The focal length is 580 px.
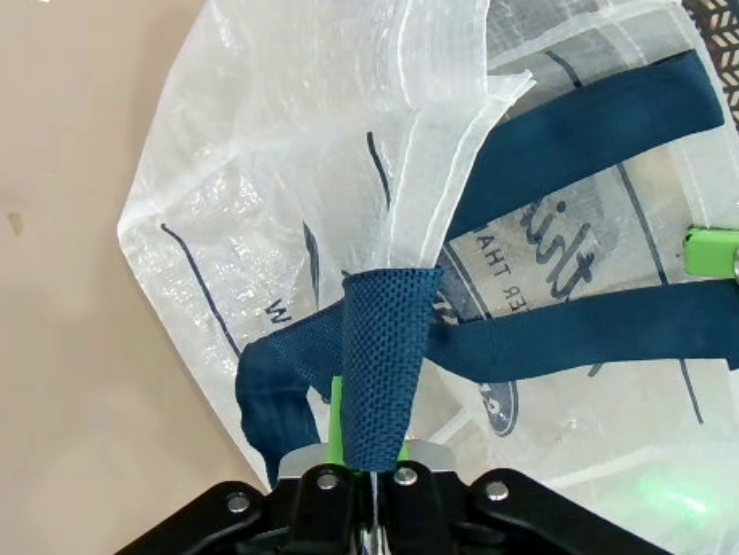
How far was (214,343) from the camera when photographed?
0.33 meters

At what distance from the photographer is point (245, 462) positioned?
35.2 cm

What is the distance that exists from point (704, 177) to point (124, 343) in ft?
1.02

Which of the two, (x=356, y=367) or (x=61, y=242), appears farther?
(x=61, y=242)

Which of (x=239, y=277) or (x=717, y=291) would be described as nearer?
(x=717, y=291)

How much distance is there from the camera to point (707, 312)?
0.771 feet

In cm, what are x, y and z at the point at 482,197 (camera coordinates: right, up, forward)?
(4.8, 3.4, 24.6)

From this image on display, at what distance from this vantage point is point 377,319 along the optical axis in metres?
0.11

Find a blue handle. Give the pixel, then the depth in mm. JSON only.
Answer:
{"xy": [383, 345], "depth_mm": 113}

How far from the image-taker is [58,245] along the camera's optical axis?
0.30 meters

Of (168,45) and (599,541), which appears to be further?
(168,45)

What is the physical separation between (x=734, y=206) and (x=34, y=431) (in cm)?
38.1

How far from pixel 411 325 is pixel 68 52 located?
0.956 feet

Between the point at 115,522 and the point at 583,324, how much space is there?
291 millimetres

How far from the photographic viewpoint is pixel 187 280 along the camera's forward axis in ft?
1.03

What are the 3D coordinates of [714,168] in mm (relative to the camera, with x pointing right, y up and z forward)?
(148, 46, 218)

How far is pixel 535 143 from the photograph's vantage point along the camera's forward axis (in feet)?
0.74

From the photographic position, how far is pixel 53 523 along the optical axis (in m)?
0.29
